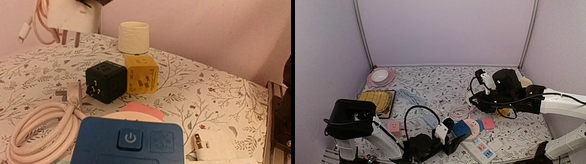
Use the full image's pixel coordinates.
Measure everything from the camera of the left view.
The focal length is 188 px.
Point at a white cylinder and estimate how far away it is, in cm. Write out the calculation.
Position in the image: (133, 37)
Endpoints: (118, 38), (149, 38)
Size in pixels = 149 - 118 = 31 px
Physical size ≈ 9.4 cm
Distance = focal length × physical size / size in pixels = 188 × 9.4 / 31 = 57.0 cm
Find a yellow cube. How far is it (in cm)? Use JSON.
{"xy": [140, 73], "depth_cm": 34.6}
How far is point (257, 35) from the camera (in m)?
0.436
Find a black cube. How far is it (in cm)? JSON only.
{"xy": [105, 81], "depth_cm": 31.3}
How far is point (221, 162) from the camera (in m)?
0.189
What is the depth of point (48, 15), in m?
0.128
